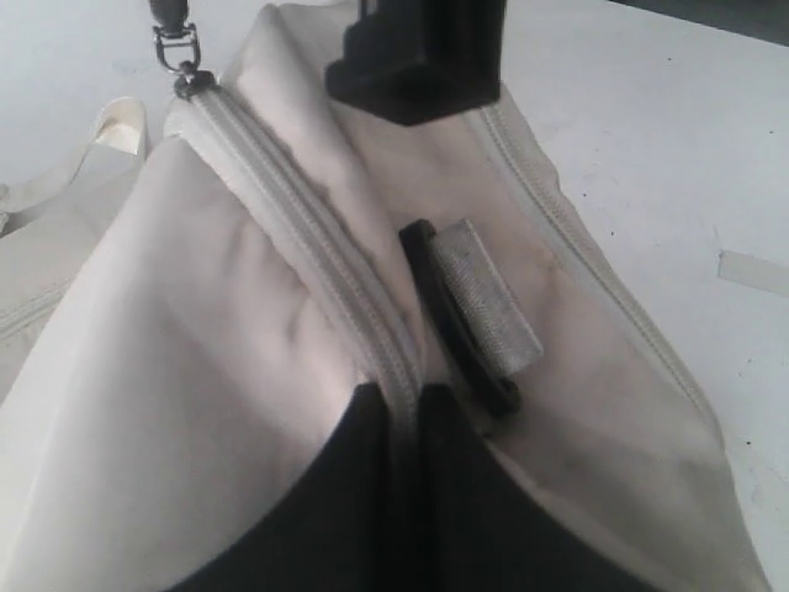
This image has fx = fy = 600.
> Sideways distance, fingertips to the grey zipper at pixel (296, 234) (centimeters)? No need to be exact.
left 2cm
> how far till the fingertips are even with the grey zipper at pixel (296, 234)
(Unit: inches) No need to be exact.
1in
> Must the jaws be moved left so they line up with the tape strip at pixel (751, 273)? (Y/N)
N
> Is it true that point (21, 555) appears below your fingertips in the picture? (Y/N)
Y
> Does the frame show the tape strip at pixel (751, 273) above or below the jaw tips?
above
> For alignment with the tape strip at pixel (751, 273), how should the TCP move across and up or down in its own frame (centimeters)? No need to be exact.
right 20cm, then down 5cm
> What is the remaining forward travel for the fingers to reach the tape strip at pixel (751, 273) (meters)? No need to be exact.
0.22m
